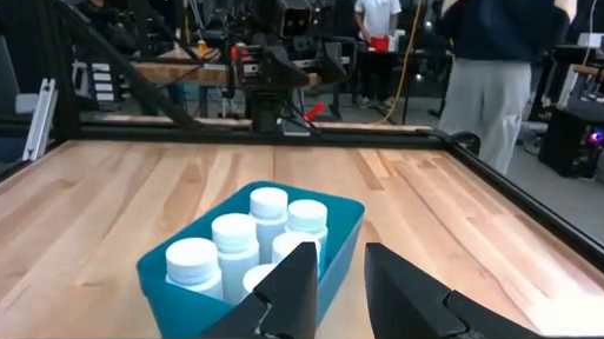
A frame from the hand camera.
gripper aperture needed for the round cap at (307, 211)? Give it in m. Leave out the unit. 0.028
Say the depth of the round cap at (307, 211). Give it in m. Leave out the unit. 0.292
